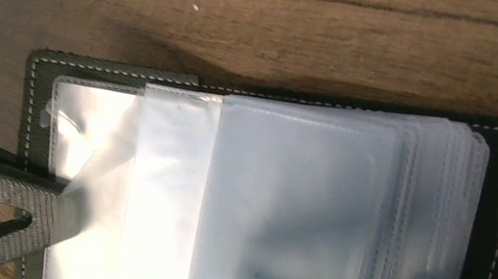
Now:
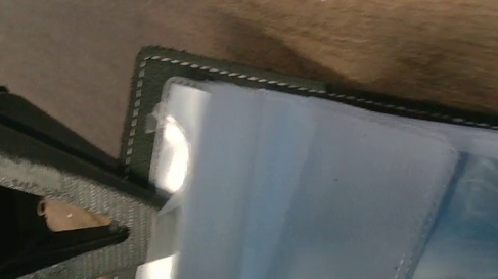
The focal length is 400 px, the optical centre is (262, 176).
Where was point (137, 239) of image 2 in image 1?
[40, 223]
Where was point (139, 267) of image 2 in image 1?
[46, 250]
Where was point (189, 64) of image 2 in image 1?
[76, 65]
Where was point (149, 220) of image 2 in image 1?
[50, 204]
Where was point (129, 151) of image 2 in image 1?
[27, 145]
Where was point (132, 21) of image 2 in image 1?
[33, 35]
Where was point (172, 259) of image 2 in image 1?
[76, 241]
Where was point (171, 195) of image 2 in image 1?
[69, 182]
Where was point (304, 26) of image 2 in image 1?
[183, 32]
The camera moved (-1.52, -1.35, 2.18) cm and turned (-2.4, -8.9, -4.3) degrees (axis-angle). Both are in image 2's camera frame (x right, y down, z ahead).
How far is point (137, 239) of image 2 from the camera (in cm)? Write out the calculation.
In image 1: (40, 223)
Lens distortion: small
Corrected for the turn = (40, 223) rotated by (2.4, 8.9, 4.3) degrees = (114, 190)
Disparity in y = 190 − 239 = -49 px
Pixels from centre = 190 − 176 = 14 px
Depth = (focal length × move down − pixels from centre × move ahead) ÷ disparity = (400 × (-1.35) − 14 × 2.18) ÷ (-49) = (-540 − 30.52) ÷ (-49) = -570.52 ÷ (-49) = 11.6 cm
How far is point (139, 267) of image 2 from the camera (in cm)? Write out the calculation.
In image 1: (46, 250)
Lens distortion: small
Corrected for the turn = (46, 250) rotated by (2.4, 8.9, 4.3) degrees = (118, 215)
Disparity in y = 215 − 267 = -52 px
Pixels from centre = 215 − 176 = 39 px
Depth = (focal length × move down − pixels from centre × move ahead) ÷ disparity = (400 × (-1.35) − 39 × 2.18) ÷ (-52) = (-540 − 85.02) ÷ (-52) = -625.02 ÷ (-52) = 12.0 cm
